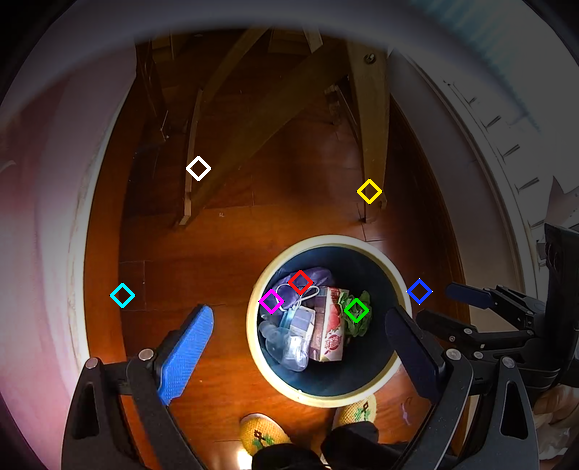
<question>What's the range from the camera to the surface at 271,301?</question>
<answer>The depth is 39.4 centimeters.</answer>
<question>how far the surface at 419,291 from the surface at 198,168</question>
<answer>That's roughly 73.0 centimeters.</answer>
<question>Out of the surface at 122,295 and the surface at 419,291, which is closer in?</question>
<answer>Looks like the surface at 122,295.</answer>
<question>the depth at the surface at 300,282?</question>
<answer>40.6 centimeters.</answer>
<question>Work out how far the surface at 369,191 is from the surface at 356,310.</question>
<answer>Estimated: 24.0 centimeters.</answer>
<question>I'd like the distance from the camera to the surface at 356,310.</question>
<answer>About 37.3 centimeters.</answer>
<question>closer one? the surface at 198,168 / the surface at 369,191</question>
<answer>The surface at 369,191 is closer.</answer>
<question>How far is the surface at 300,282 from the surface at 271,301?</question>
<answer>About 6.3 centimeters, straight-line.</answer>
